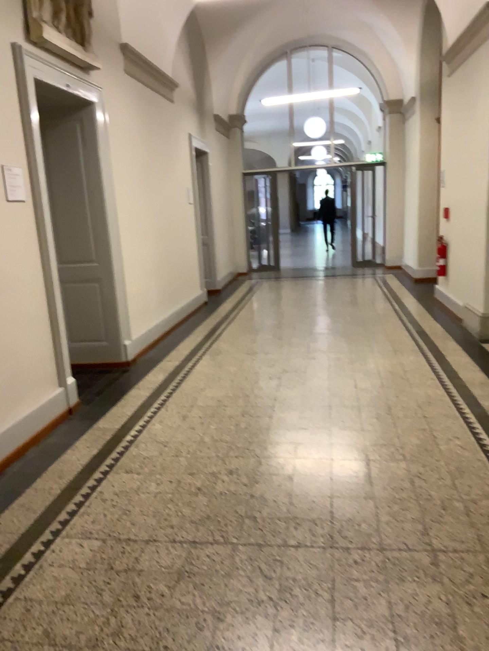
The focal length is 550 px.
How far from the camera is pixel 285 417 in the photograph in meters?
3.68

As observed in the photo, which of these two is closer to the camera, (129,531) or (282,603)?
(282,603)

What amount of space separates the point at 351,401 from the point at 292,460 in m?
0.97

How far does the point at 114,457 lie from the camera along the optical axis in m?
3.20

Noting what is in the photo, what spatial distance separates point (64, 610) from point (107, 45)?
437cm

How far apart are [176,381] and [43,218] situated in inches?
65.8

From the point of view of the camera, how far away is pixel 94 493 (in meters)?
2.81

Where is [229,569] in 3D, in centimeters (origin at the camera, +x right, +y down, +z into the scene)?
(-6, 98, 217)

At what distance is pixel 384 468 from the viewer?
290 cm

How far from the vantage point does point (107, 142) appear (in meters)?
4.77

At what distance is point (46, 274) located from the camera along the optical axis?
371 cm

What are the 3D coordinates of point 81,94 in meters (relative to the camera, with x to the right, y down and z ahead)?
(-1.28, -1.80, 4.27)

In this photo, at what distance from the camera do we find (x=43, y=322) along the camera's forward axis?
3672mm

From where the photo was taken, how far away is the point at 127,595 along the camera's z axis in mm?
2055

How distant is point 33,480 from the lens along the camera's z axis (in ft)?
9.82

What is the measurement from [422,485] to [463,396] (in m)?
1.38

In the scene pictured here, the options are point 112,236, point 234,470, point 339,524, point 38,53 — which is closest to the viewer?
point 339,524

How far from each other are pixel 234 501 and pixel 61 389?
5.70 ft

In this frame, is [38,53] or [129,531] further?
[38,53]

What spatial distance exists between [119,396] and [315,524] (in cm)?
228

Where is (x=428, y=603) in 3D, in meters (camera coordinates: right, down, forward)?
(0.65, 0.99, 1.93)

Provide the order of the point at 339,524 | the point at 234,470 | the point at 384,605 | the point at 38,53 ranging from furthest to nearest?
1. the point at 38,53
2. the point at 234,470
3. the point at 339,524
4. the point at 384,605

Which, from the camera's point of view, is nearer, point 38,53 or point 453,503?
point 453,503
